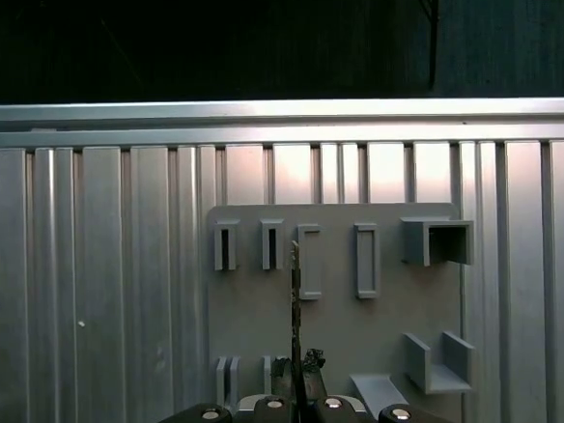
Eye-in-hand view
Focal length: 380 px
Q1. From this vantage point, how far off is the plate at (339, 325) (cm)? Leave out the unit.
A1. 31.3

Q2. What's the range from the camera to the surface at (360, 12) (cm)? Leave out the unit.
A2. 116.0

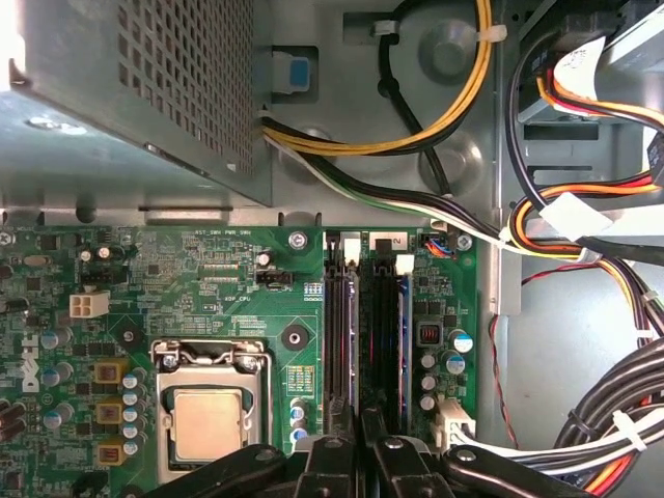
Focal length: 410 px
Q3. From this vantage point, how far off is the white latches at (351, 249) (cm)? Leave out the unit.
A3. 16.5

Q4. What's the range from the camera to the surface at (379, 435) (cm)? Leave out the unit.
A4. 10.9

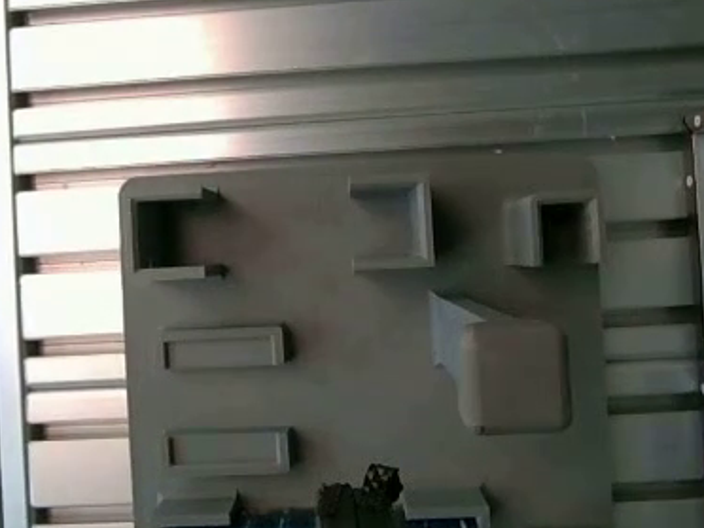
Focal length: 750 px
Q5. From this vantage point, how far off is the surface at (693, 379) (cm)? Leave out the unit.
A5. 35.3

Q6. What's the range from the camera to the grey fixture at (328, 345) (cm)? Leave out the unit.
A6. 34.5

